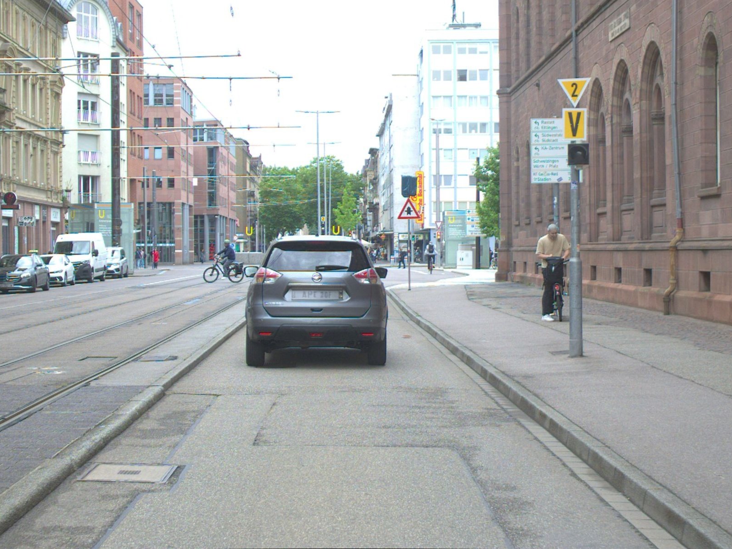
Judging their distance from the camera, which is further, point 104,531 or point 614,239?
point 614,239

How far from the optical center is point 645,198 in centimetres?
3778

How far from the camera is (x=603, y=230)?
41547 mm

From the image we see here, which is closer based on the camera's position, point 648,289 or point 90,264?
point 648,289

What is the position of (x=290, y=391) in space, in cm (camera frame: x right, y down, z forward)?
(-80, 124, 1670)

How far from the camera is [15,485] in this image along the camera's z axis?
31.2 ft

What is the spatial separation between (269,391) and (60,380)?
2336mm

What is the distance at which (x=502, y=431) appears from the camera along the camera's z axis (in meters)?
13.2

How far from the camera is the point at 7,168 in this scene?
76.2 m

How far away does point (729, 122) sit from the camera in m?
28.6

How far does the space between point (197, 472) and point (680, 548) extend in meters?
3.77

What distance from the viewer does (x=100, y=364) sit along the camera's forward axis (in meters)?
19.4

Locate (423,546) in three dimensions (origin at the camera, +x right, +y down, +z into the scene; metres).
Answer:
(0.30, 1.40, 8.15)

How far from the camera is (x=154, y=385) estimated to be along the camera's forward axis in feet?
54.0

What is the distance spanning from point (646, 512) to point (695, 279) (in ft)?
69.4

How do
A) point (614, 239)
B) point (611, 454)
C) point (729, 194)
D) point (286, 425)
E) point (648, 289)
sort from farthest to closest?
point (614, 239) > point (648, 289) > point (729, 194) > point (286, 425) > point (611, 454)

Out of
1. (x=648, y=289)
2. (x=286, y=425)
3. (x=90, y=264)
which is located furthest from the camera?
(x=90, y=264)

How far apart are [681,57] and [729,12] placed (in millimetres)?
3904

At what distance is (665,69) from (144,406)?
22159mm

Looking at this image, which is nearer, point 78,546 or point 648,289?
point 78,546

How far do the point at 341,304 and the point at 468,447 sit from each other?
23.4 feet

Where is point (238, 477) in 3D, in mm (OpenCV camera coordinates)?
(-856, 1353, 10488)

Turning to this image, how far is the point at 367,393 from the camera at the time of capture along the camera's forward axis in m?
16.4
